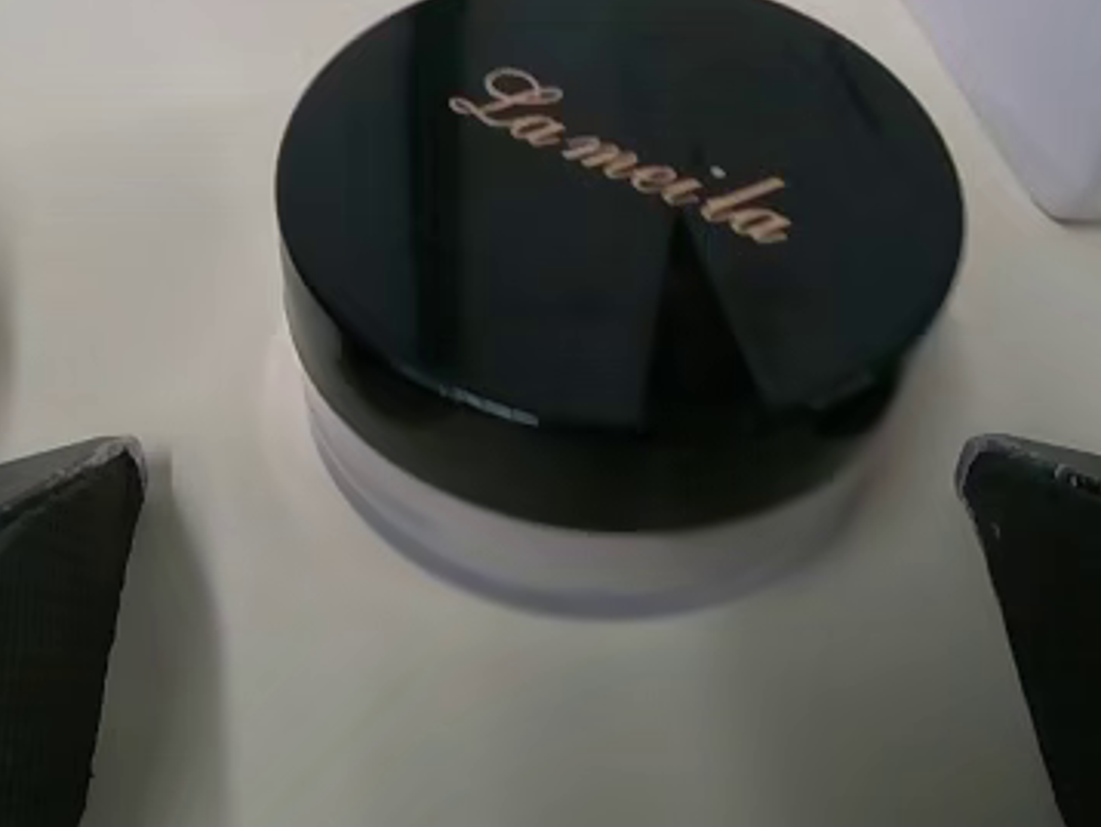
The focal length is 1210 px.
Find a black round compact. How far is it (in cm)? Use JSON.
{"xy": [619, 222], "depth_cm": 8.5}
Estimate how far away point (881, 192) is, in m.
0.09
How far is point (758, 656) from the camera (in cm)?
9.6
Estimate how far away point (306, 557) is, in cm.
9.8
